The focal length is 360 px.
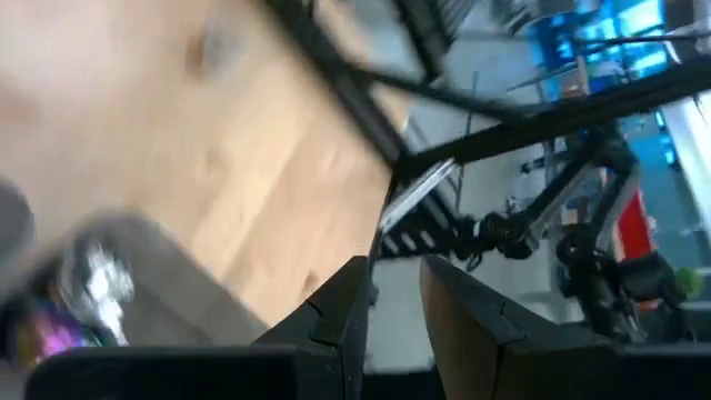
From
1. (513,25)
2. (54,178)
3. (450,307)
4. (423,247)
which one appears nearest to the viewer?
(450,307)

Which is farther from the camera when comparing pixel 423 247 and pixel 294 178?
pixel 423 247

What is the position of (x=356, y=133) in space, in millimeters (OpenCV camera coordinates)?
(-4, -110, 567)

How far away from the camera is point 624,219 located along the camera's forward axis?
3152mm

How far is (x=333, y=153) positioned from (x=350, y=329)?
457 mm

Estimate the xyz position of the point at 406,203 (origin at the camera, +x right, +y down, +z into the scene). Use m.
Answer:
(0.076, 0.000, 0.575)

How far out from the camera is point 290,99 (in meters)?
0.465

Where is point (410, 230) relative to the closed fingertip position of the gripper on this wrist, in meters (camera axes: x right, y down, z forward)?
(0.094, 0.035, 0.611)

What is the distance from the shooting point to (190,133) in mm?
345

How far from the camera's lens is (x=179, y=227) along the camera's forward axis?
317mm

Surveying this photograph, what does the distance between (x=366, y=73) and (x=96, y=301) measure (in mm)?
402

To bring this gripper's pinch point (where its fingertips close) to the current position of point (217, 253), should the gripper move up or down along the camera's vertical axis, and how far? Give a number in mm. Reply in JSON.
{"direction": "down", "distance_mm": 29}

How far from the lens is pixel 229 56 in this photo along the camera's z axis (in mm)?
399

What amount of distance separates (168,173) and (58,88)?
0.097 metres

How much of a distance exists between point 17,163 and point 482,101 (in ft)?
1.575

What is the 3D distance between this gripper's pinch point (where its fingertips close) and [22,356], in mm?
247

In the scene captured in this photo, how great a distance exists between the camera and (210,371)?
3.5 cm

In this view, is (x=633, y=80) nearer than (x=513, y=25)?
Yes

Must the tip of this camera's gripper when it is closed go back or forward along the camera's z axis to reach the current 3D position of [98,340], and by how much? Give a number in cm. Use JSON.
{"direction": "forward", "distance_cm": 13.3}

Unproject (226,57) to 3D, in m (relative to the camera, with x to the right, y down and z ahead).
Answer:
(-0.146, -0.161, 0.395)

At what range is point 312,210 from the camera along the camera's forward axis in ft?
1.491

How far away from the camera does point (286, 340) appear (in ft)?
0.194

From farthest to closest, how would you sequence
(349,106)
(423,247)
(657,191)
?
(657,191), (423,247), (349,106)

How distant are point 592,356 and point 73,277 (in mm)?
269

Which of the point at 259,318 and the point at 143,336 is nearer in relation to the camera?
the point at 143,336

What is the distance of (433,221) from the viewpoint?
27.24 inches

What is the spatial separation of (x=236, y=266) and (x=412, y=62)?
585mm
